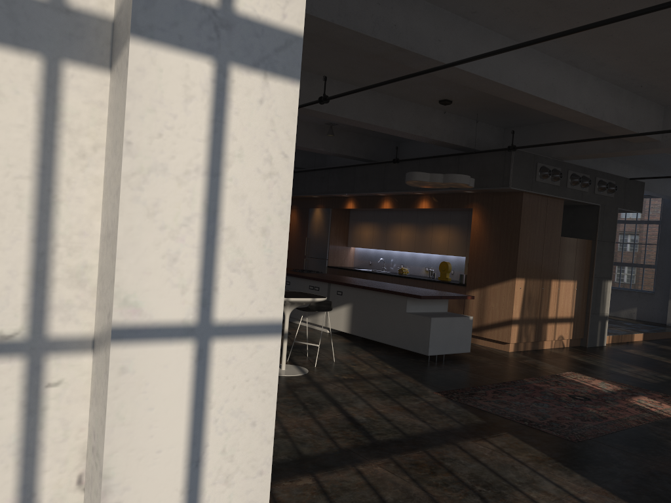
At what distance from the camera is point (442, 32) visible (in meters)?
5.65

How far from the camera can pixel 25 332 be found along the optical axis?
122 cm

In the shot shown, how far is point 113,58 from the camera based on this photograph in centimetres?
126

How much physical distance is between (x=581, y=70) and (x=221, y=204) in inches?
273

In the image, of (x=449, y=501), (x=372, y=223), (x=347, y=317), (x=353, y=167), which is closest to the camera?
(x=449, y=501)

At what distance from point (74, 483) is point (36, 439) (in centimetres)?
14

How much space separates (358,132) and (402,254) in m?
2.90

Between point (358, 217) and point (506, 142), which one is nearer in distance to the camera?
point (506, 142)

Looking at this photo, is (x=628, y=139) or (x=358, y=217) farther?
(x=358, y=217)

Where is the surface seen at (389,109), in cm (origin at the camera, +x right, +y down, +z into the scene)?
(45, -242, 904)

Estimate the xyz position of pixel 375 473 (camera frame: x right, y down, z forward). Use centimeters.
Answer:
(11, 150, 416)

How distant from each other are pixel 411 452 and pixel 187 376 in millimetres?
3649

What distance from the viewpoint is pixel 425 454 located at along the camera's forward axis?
463cm

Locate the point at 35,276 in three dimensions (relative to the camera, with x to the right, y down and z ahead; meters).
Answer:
(-0.68, 0.02, 1.22)

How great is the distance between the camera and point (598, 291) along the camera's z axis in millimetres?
11162

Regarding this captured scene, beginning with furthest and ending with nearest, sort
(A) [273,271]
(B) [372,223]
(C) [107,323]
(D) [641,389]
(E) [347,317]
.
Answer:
(B) [372,223], (E) [347,317], (D) [641,389], (A) [273,271], (C) [107,323]

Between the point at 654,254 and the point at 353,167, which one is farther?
the point at 654,254

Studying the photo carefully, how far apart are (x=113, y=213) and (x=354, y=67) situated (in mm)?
6996

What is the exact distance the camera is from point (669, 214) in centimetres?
1683

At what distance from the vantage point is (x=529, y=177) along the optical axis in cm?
958

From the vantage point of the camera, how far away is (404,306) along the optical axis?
876 cm

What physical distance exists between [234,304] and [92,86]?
1.87 feet

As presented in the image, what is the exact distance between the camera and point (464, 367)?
8.26 metres
